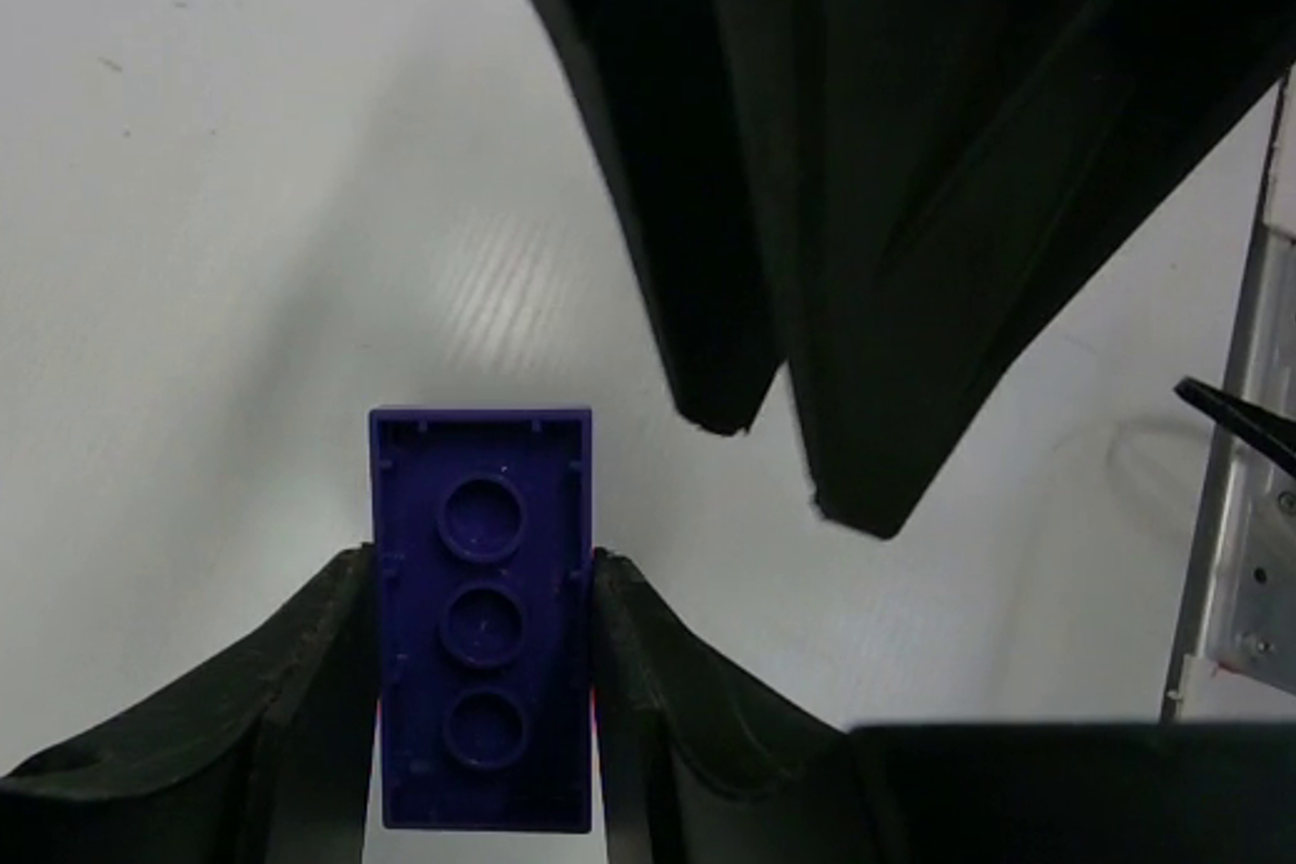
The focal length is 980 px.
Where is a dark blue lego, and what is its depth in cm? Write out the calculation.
Position in the image: (480, 493)
Endpoints: (480, 413), (480, 827)
Apparent size = 827 - 413 = 414 px
True size ≈ 6.2 cm
Distance = focal length · true size / apparent size = 980 · 6.2 / 414 = 14.7 cm
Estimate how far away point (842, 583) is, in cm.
37.8
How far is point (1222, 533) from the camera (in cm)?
40.3
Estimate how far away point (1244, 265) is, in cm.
44.0
